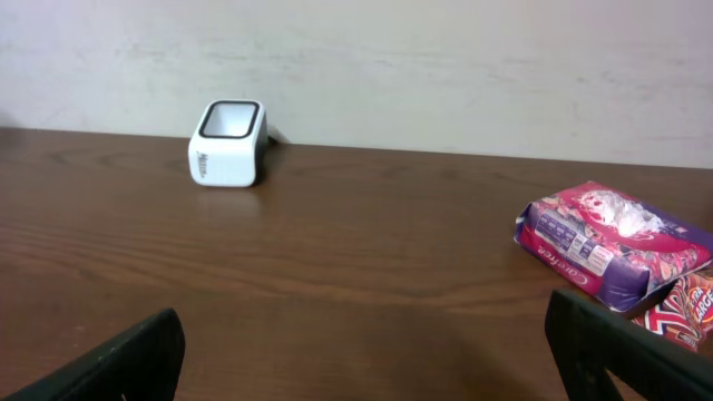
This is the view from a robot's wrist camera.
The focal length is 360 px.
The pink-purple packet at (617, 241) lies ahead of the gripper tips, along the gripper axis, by twenty centimetres.
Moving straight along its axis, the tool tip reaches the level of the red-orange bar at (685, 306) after fifteen centimetres.
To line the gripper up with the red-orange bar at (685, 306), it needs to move twenty-five centimetres right.
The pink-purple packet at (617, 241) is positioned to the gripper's right.
